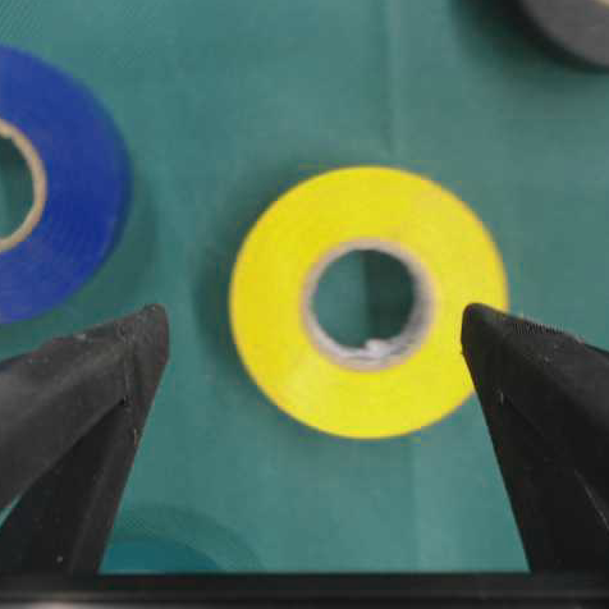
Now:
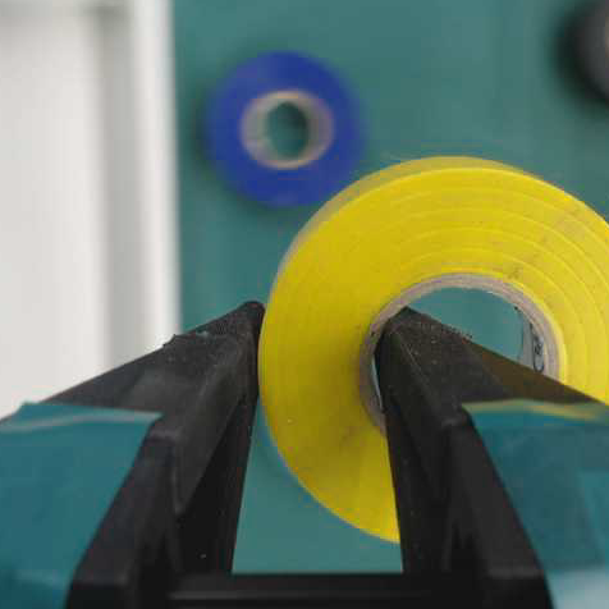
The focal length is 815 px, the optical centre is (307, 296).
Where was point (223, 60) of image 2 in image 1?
out of view
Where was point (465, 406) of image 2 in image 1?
on the gripper
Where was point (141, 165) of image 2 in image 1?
out of view
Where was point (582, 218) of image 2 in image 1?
moved
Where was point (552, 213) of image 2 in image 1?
moved
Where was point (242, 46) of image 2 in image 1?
out of view
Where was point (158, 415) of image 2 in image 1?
on the gripper
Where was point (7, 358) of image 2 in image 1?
out of view
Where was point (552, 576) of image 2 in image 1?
on the gripper
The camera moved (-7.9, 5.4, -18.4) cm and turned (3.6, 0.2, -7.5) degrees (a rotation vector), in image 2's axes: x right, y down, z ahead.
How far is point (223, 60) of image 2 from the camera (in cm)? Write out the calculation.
Match in image 1: out of view, so can't triangulate
Depth by eye: about 41.6 cm
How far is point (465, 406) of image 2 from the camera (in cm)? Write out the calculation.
Match in image 1: it moves with the camera, so can't triangulate
Depth by eye: about 10.2 cm
